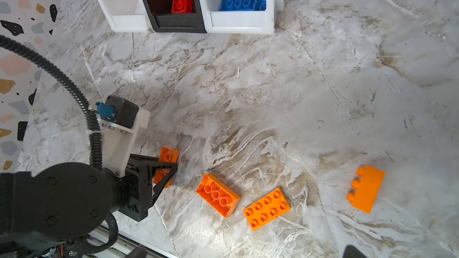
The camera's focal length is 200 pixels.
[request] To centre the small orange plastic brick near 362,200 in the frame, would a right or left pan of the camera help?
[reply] right
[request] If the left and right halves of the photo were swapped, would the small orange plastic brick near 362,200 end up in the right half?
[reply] no
